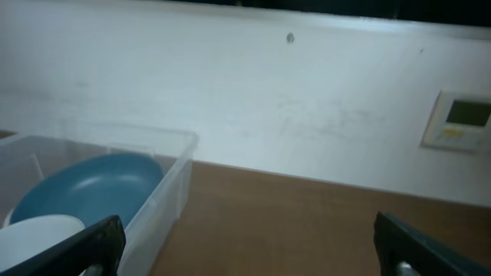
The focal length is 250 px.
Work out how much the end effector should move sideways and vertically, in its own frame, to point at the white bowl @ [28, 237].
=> Left by 19.8 centimetres, down by 10.6 centimetres
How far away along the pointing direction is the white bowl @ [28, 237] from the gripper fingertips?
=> About 9.4 centimetres
